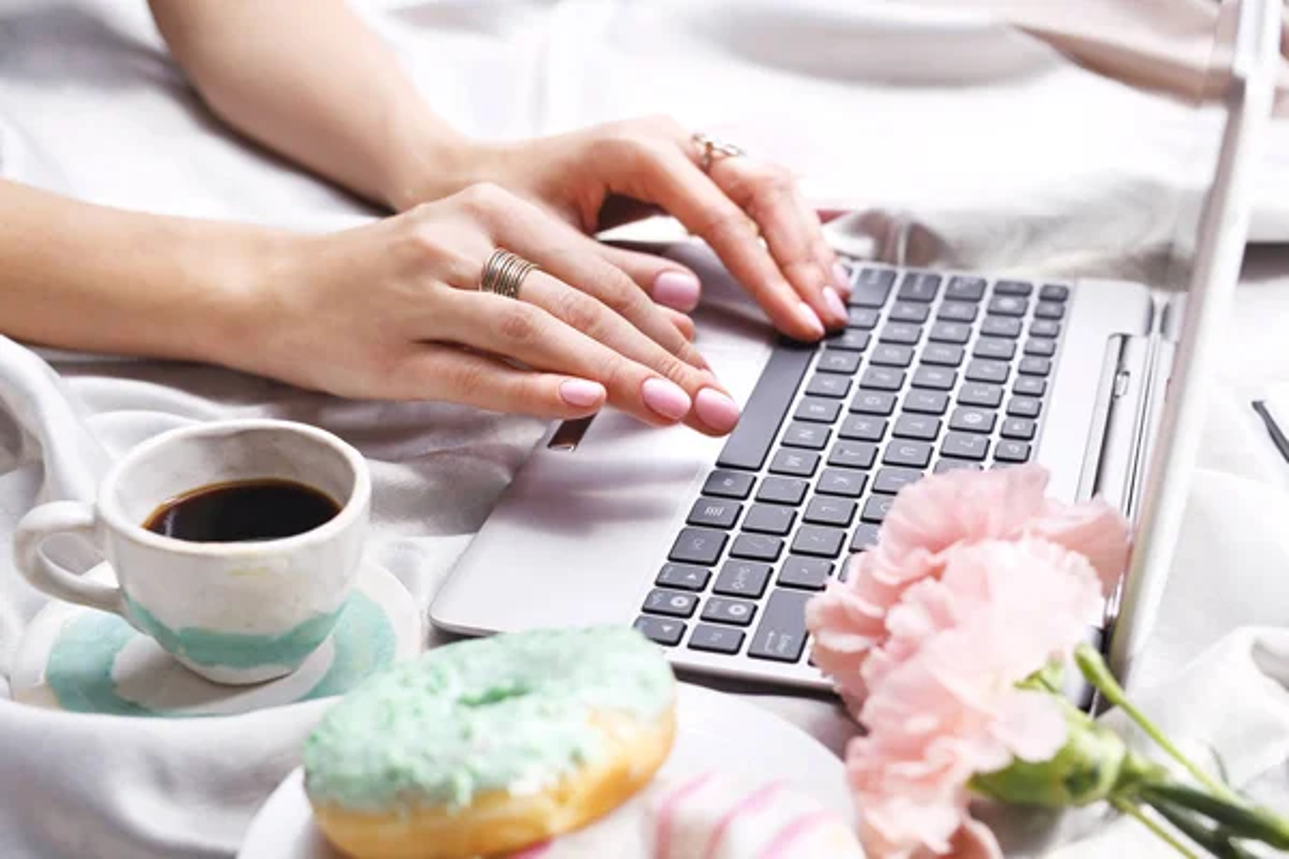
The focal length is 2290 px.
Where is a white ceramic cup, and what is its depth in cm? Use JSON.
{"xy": [215, 580], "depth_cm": 71.6}
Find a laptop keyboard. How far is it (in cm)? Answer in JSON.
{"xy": [851, 452], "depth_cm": 88.4}
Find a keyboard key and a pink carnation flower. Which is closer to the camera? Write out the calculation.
Keyboard key: pixel (765, 409), depth ≈ 91.8 cm
Pink carnation flower: pixel (935, 540), depth ≈ 67.5 cm
Depths: 67.5 < 91.8
Closer to the camera: pink carnation flower
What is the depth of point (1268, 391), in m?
0.935
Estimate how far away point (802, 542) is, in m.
0.823
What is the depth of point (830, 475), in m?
0.869
